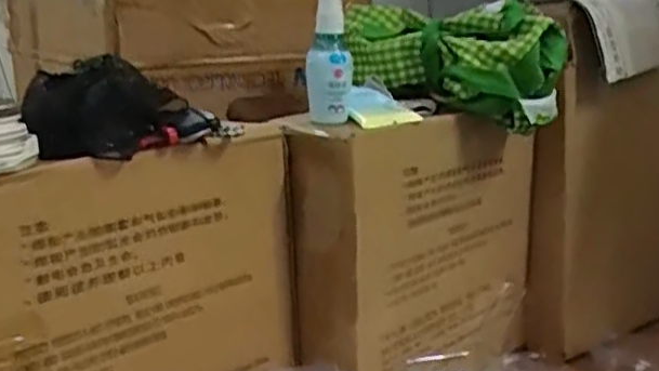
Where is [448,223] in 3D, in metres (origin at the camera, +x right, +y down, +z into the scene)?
(0.110, 0.035, 0.690)

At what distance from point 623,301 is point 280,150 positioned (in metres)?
0.480

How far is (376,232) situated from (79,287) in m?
0.238

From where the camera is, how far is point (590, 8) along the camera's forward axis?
0.719 metres

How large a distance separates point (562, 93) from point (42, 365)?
1.780 ft

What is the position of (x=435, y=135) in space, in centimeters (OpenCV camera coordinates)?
(9.4, -4.4, 65.8)

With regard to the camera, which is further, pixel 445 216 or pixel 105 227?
pixel 445 216

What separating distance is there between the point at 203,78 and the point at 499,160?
330mm

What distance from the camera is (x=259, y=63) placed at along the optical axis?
827mm

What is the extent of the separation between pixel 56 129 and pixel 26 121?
0.019 meters

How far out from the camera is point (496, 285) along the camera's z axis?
2.477 ft

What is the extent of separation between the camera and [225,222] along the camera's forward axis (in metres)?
0.584

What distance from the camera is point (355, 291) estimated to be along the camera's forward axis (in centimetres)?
61.8

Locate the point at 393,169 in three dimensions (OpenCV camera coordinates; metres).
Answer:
(0.053, -0.014, 0.625)

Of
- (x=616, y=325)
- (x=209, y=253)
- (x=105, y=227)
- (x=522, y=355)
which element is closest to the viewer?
(x=105, y=227)

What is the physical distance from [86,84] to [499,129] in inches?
14.82

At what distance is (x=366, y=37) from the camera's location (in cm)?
73.6

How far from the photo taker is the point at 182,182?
1.796 feet

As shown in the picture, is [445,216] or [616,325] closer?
[445,216]

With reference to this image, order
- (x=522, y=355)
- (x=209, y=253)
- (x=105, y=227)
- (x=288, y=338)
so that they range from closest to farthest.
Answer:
(x=105, y=227) < (x=209, y=253) < (x=288, y=338) < (x=522, y=355)

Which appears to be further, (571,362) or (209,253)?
(571,362)

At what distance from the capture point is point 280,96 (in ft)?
2.823

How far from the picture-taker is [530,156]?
2.531ft
